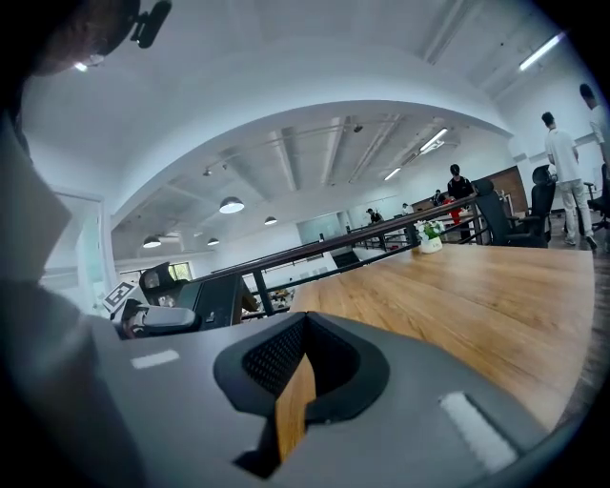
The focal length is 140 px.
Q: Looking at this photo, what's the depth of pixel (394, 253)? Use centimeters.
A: 104.3 centimeters
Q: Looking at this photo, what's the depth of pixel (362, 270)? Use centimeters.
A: 84.7 centimeters
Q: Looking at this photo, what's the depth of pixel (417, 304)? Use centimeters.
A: 33.9 centimeters
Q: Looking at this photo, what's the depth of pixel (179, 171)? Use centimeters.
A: 116.9 centimeters
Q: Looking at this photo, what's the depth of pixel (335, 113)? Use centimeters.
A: 112.8 centimeters
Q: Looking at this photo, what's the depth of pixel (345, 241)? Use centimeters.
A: 101.0 centimeters
